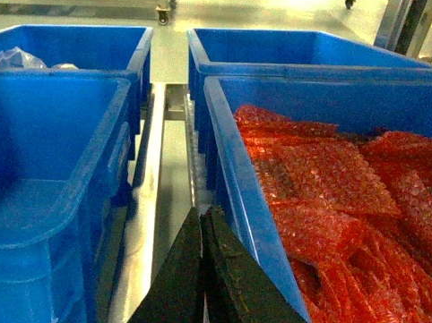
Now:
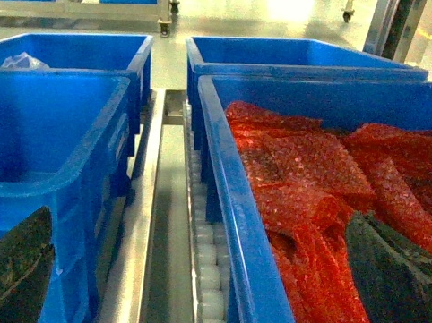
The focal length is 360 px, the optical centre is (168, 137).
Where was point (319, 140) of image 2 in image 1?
[336, 149]
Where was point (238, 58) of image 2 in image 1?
[242, 51]
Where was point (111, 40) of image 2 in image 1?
[109, 32]
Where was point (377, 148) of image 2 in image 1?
[399, 157]
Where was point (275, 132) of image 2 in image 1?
[288, 140]
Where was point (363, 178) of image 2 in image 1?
[387, 194]
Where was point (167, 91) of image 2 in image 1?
[167, 85]
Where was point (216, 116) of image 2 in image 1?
[228, 130]
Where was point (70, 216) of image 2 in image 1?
[66, 260]
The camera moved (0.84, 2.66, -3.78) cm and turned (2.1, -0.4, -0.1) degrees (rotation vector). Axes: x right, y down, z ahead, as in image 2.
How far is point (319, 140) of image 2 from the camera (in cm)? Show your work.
Match in image 1: (336, 149)
Lens distortion: small
With the camera's turn undone = (336, 149) rotated by (-2.1, 0.4, 0.1) degrees = (339, 163)
Shift in y = 163 − 140 = 23 px
Pixels from centre = 163 − 137 = 26 px
Depth = (focal length × move down − pixels from centre × move ahead) ÷ shift = (360 × 2.66 − 26 × (-3.78)) ÷ 23 = (957.6 − (-98.28)) ÷ 23 = 1055.88 ÷ 23 = 45.9 cm
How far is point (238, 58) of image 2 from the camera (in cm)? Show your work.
Match in image 1: (242, 51)
Lens distortion: small
With the camera's turn undone = (242, 51) rotated by (-2.1, 0.4, 0.1) degrees = (244, 65)
Shift in y = 65 − 58 = 7 px, too small to triangulate
Estimated depth ≈ 97.0 cm
